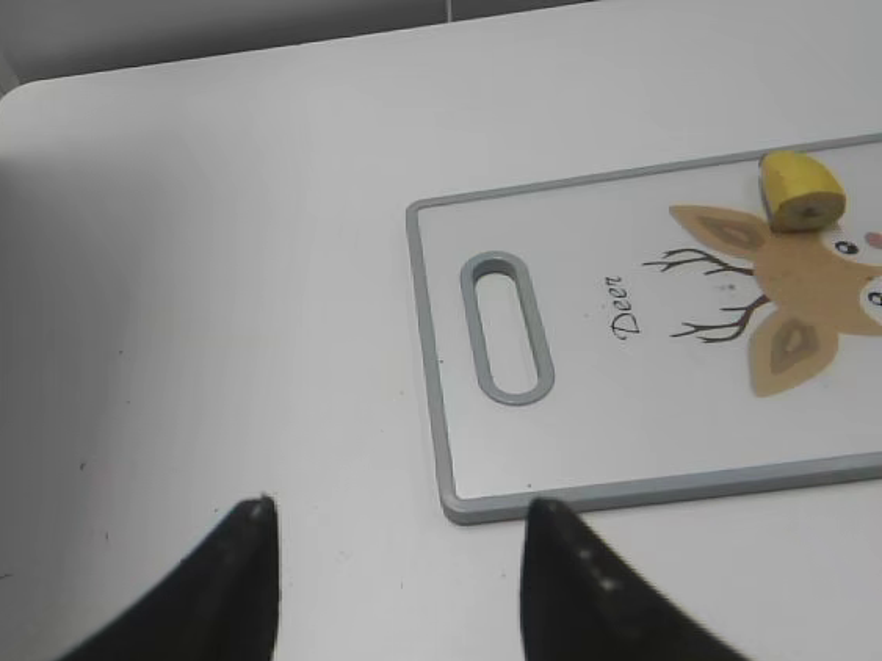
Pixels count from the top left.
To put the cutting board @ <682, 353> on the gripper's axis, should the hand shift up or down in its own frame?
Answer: Shift down.
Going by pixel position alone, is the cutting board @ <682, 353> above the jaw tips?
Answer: Yes.
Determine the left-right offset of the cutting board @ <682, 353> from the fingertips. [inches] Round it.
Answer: 6in right, roughly.
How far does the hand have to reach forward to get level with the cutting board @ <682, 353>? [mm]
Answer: 272mm in the pointing direction.
